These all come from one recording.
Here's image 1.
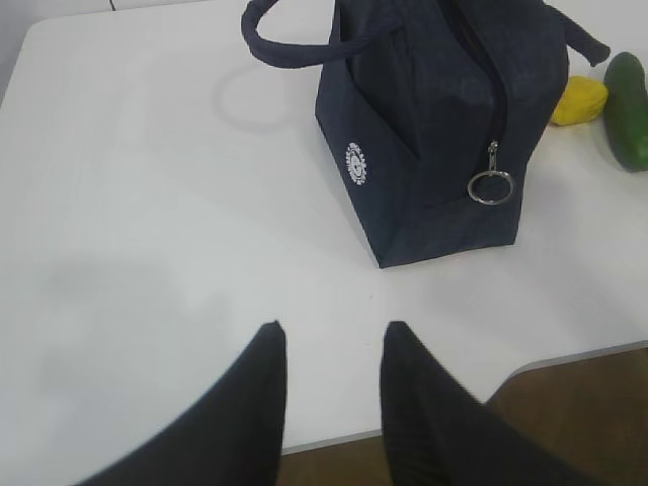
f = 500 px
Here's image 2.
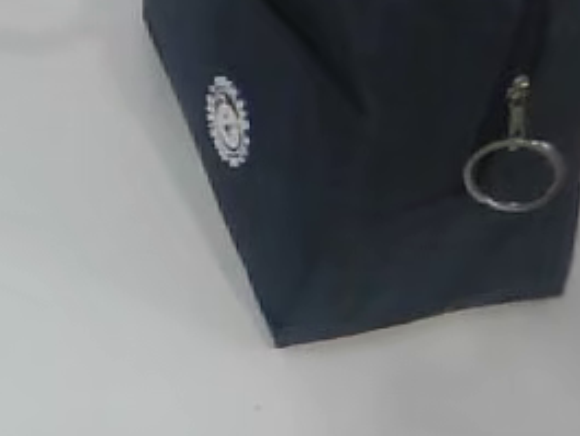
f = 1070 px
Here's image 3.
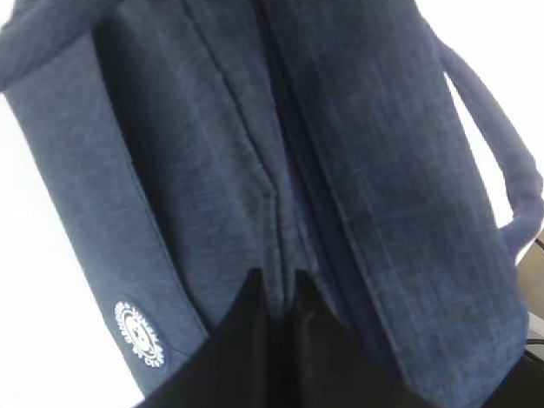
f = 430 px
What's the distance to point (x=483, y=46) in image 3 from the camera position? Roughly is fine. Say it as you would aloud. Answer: Thirty-three centimetres.
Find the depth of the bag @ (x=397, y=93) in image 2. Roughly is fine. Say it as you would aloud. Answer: Thirty-one centimetres.
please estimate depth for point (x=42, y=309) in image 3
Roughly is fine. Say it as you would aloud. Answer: Twenty-six centimetres.
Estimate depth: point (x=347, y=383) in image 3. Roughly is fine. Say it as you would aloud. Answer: Seven centimetres.
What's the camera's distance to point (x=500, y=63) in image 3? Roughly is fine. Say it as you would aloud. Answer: Thirty-three centimetres.
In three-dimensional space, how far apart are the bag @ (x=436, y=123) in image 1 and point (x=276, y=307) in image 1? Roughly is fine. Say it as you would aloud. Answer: Nineteen centimetres.
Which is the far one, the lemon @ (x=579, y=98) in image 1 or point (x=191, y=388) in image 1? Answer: The lemon @ (x=579, y=98) in image 1.
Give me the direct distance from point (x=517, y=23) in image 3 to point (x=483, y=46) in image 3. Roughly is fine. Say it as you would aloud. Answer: Four centimetres.
